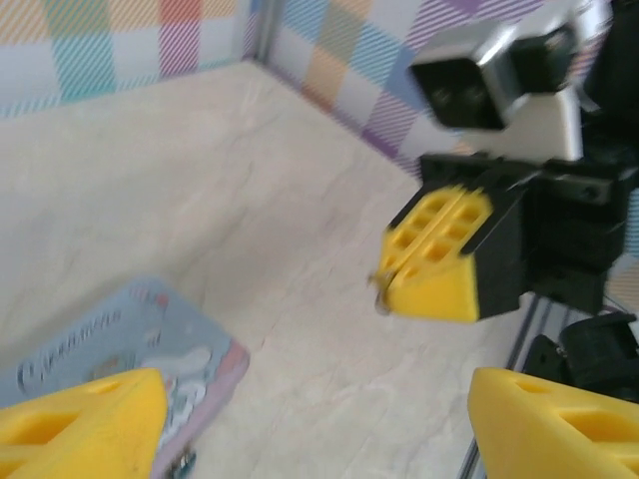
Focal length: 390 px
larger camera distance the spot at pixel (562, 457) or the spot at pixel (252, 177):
The spot at pixel (252, 177).
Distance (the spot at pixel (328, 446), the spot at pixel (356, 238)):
288 millimeters.
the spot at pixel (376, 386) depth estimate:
432 millimeters.
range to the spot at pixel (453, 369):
475 millimeters.
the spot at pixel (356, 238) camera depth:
575 millimeters.
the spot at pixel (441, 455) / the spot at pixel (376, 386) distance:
93 millimeters.
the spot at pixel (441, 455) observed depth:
403 millimeters.
